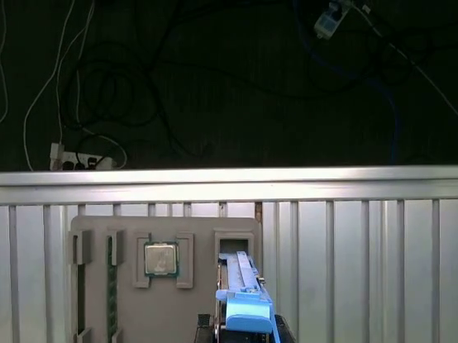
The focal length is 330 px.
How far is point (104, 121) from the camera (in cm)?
120.7
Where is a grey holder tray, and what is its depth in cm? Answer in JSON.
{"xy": [125, 331], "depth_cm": 36.1}
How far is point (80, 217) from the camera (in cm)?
36.1
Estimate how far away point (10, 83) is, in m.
1.22
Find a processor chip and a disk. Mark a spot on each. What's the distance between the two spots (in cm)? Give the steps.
Processor chip: at (161, 260), depth ≈ 34.8 cm
Disk: at (245, 310), depth ≈ 13.2 cm
Offset in the image plane ≈ 7.7 cm
Depth offset = 34.8 − 13.2 = 21.6 cm
Total distance = √(offset in the image plane² + depth offset²) = √(7.7² + 21.6²) = 22.9 cm
